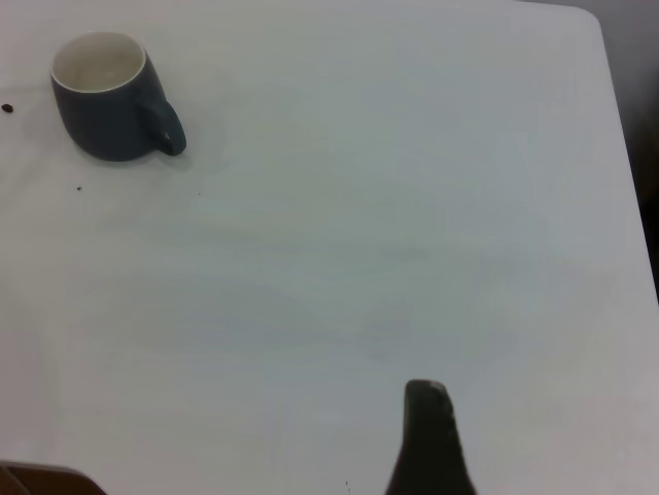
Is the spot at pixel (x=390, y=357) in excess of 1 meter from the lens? Nope.
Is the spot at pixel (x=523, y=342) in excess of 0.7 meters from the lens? Nope.
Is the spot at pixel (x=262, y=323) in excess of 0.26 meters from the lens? Yep.
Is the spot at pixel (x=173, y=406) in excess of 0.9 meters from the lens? Nope.
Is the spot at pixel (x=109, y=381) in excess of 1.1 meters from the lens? Nope.
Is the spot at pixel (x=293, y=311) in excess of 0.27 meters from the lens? Yep.
